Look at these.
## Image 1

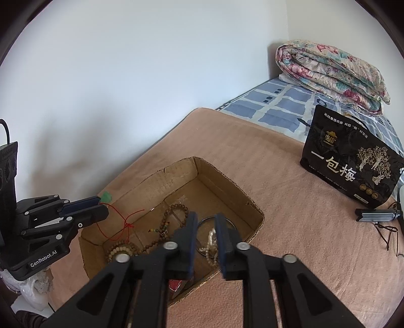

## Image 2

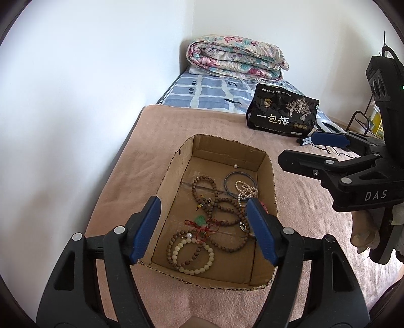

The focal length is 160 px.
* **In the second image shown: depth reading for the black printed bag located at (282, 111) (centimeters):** 42.1
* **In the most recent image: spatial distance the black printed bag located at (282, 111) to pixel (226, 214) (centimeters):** 36.0
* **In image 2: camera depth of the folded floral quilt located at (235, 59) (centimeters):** 89.5
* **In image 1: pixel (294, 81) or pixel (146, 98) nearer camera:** pixel (146, 98)
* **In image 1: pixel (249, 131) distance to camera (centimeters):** 38.9
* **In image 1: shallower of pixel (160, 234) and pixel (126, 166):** pixel (160, 234)
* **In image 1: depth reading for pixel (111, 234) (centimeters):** 23.9
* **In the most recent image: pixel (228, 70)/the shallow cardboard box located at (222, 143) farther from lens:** pixel (228, 70)
